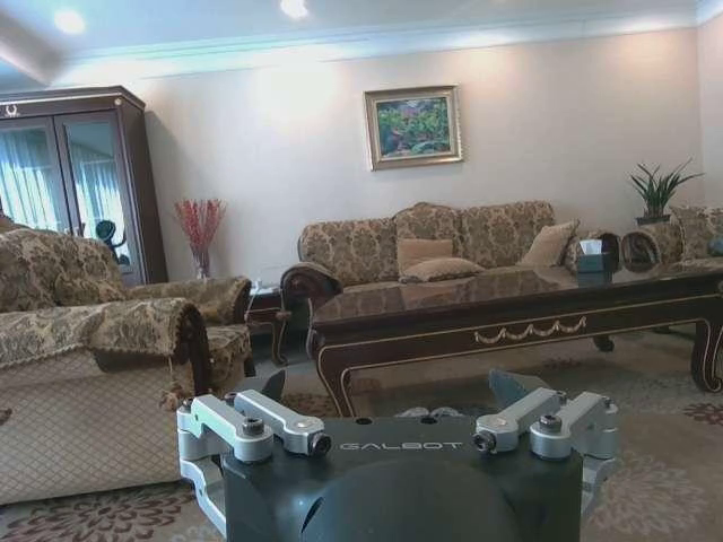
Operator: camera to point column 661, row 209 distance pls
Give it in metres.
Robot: 3.739 metres.
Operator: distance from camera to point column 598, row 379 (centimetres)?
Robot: 213.7 centimetres.
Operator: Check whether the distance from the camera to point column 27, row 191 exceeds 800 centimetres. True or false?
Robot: False.
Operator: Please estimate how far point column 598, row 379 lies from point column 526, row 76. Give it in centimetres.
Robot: 285.3 centimetres.
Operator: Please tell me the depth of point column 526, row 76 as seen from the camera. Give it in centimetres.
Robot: 386.0 centimetres.
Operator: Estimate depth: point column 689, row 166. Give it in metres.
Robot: 4.016 metres.
